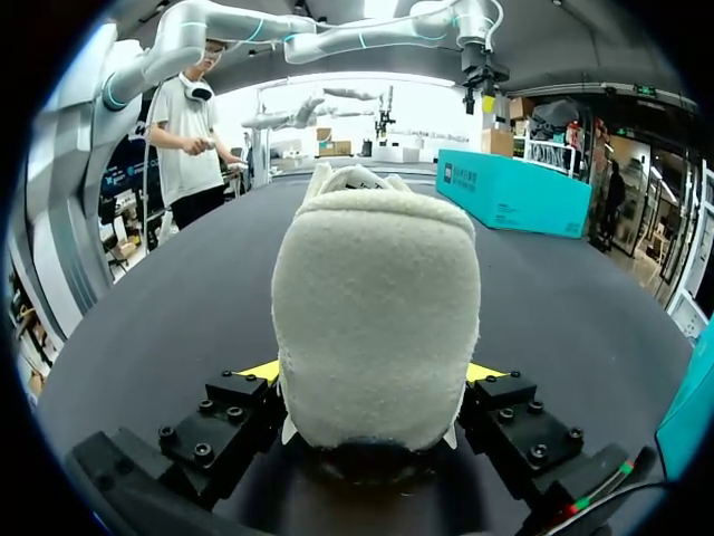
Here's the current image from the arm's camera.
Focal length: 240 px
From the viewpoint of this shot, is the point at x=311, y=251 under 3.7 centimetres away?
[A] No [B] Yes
A
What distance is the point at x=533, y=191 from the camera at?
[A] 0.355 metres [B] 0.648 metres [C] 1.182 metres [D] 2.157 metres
A
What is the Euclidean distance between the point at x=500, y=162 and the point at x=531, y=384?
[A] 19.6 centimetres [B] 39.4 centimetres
B
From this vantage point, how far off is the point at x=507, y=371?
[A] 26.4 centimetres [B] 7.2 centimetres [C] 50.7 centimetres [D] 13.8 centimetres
D
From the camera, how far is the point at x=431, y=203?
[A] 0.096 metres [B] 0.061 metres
B
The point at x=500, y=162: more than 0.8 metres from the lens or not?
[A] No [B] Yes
A
